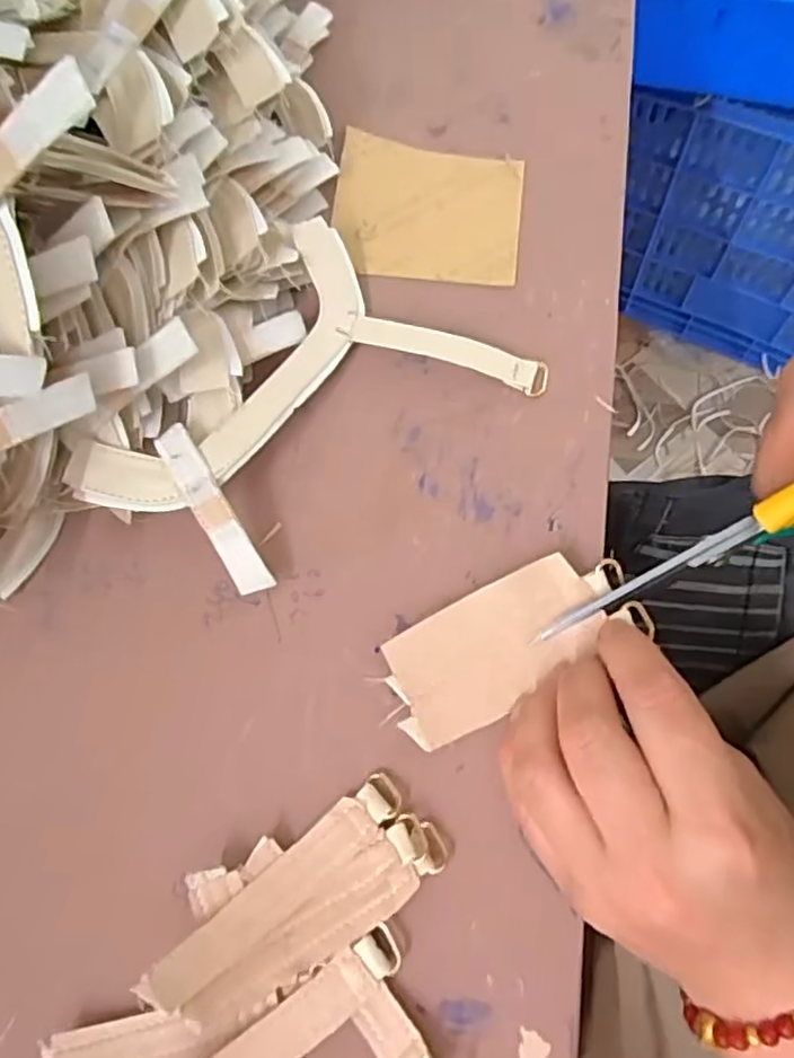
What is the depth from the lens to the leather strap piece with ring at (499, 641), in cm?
26.0
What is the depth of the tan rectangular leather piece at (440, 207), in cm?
33.6
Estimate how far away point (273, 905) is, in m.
0.22
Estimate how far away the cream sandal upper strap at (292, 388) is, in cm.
28.6
